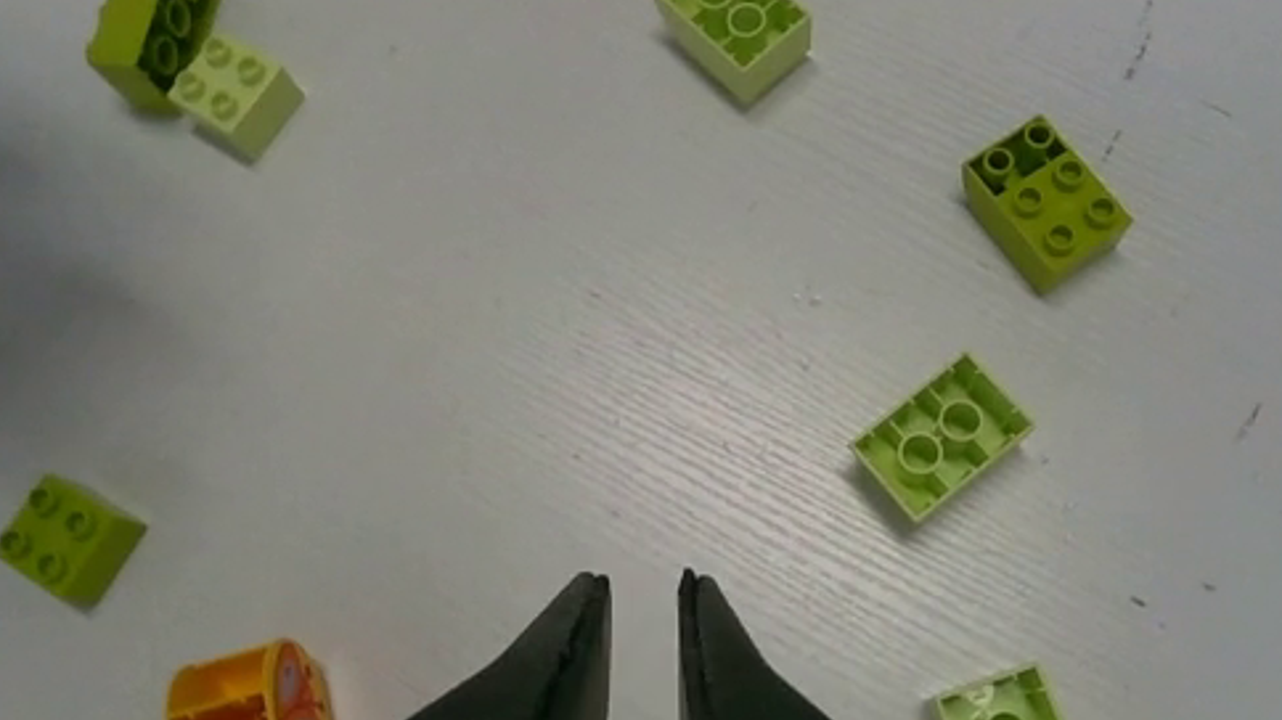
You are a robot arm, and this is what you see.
Reading the image from right to left, which do you come to first, the lime green lego at [1042, 205] or the orange-yellow lego at [247, 713]? The lime green lego
The arm must reach the orange-yellow lego at [247, 713], starting from the lime green lego at [1042, 205]; which direction across the image is that, right or left? Left
